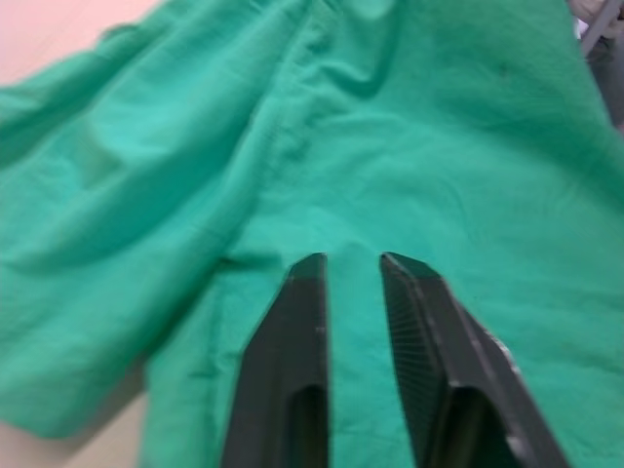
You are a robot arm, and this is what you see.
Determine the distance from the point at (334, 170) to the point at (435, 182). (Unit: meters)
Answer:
I get 0.047 m.
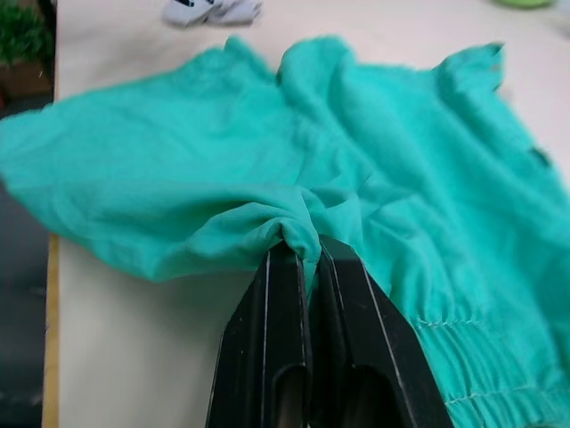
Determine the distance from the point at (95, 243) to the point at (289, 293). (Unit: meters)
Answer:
I get 0.106 m.
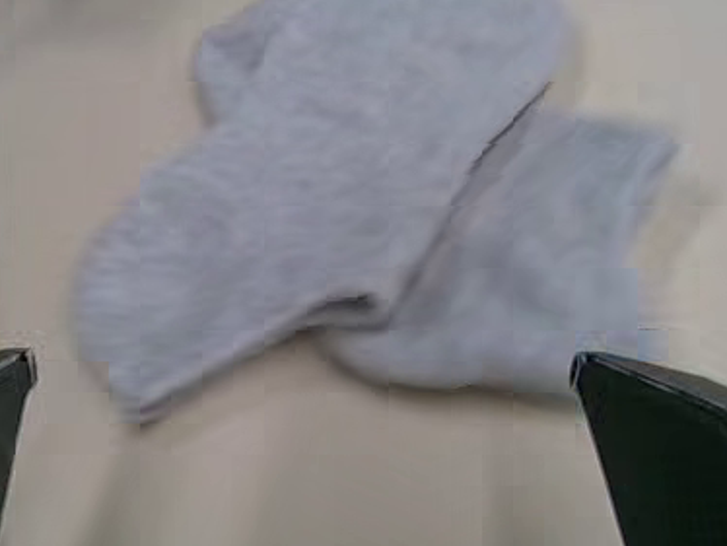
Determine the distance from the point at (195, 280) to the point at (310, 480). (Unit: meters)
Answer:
I get 0.065 m.
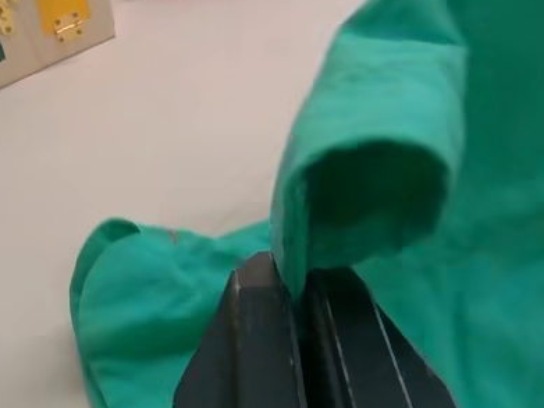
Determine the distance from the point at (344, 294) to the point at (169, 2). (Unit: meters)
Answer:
I get 0.507 m.
